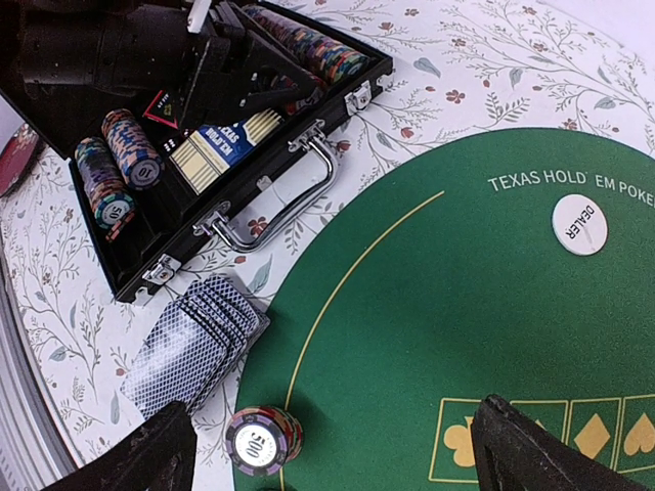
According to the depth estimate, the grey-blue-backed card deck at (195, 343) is 8.4 in from the camera.
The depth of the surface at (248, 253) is 10.2 in.
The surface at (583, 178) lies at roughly 8.7 in from the camera.
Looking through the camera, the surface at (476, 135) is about 9.9 in away.
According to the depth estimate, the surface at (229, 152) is 10.3 in from the camera.
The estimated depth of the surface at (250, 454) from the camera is 7.0 in.
